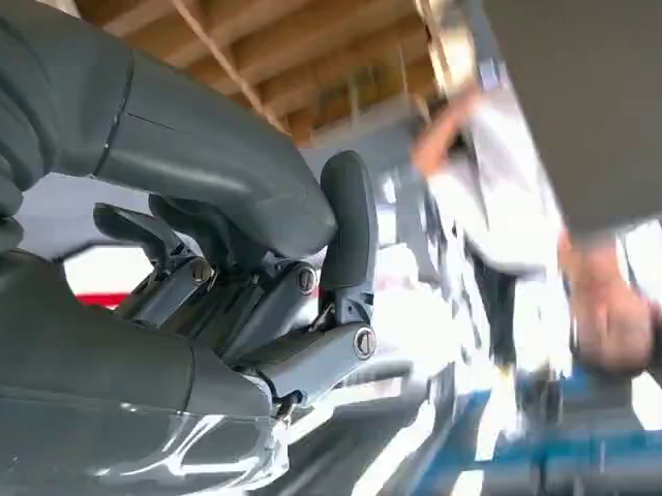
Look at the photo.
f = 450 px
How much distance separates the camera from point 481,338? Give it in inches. 79 in
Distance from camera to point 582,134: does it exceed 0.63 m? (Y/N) N
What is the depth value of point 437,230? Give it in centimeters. 203 cm
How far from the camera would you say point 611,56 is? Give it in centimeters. 27 cm
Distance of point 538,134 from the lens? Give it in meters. 0.28 m
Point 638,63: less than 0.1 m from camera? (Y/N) N
